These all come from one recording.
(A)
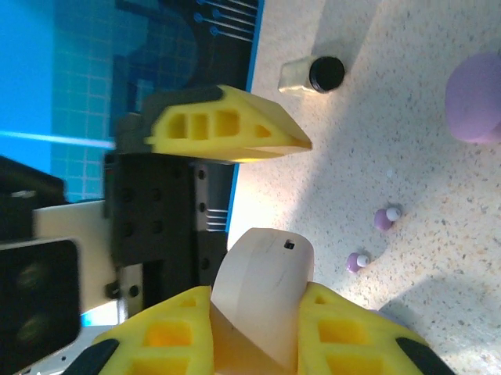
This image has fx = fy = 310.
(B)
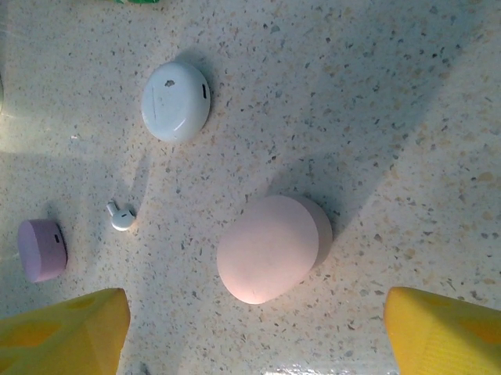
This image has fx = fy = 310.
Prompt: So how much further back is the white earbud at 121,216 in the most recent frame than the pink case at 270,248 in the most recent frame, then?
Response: About 9.0 centimeters

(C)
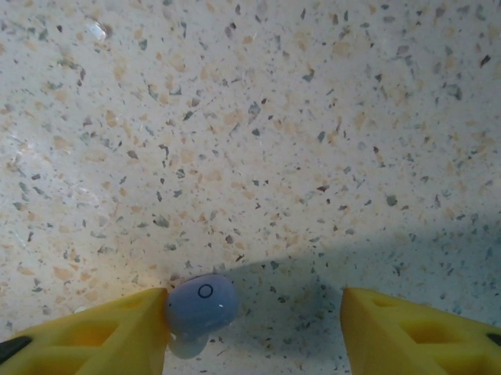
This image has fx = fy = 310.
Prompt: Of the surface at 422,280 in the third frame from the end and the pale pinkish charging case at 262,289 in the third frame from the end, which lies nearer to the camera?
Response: The pale pinkish charging case at 262,289 in the third frame from the end

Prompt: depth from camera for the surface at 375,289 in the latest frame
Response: About 10.2 centimeters

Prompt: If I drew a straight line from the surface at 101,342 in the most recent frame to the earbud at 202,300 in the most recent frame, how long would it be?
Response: About 2.6 centimeters

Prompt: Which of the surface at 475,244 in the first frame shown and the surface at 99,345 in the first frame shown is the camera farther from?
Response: The surface at 475,244 in the first frame shown

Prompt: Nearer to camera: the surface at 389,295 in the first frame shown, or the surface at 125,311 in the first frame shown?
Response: The surface at 125,311 in the first frame shown

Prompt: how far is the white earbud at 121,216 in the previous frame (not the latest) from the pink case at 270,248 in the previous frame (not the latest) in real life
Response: About 13.8 centimeters

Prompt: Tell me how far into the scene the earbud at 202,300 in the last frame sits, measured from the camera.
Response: About 8.4 centimeters

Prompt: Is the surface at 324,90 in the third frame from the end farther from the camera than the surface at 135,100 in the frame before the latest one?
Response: Yes

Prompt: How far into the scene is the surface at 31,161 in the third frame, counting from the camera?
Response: About 8.1 centimeters

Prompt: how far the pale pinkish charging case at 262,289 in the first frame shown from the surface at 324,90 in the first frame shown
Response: About 33.6 centimeters

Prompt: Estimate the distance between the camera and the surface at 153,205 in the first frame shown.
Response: About 15.5 centimeters

